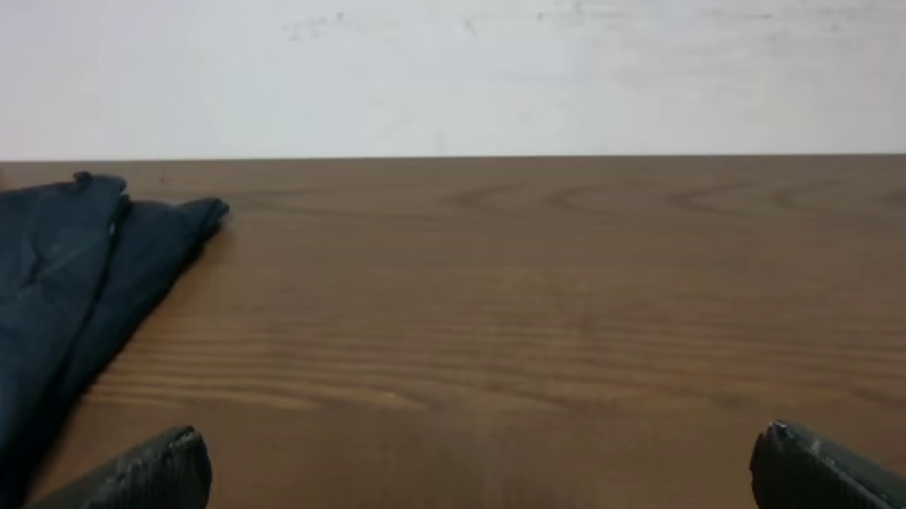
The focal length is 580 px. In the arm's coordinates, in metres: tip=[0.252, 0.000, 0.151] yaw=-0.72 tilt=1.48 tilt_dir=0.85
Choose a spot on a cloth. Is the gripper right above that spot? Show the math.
Cloth: pixel (43, 265)
Spot straight below the gripper: below the image
Gap right in the image ≈ -0.286 m
Gap up in the image ≈ 0.250 m
Image right, in the arm's axes = (cos(yaw), sin(yaw)) = (cos(-0.72), sin(-0.72)) = (0.752, -0.659)
Image up, in the arm's axes = (-sin(yaw), cos(yaw)) = (0.659, 0.752)
Move = gap right · image right + gap up · image up = -0.286 · (0.752, -0.659) + 0.250 · (0.659, 0.752) = (-0.050, 0.376) m
New position = tip + move = (0.252, 0.000) + (-0.050, 0.376) = (0.202, 0.376) m
Distance to move = √((-0.050)² + 0.376²) = 0.379 m
Lined up (within 0.02 m)? 0.379 ≥ 0.02, so no
